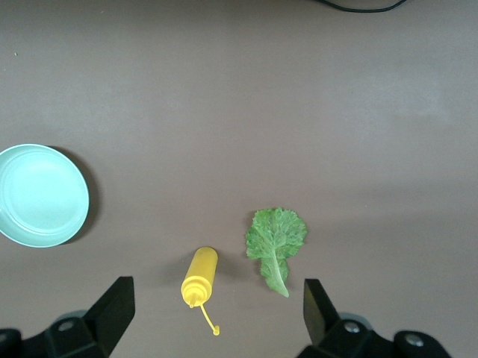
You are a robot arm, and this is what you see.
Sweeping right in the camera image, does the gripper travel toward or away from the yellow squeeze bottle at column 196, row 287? away from
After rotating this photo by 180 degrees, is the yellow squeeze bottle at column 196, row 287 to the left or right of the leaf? right
